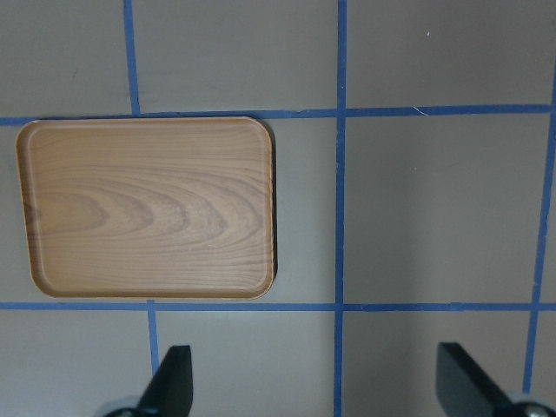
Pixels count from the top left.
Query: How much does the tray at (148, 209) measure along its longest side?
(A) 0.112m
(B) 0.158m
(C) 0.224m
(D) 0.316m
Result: (D) 0.316m
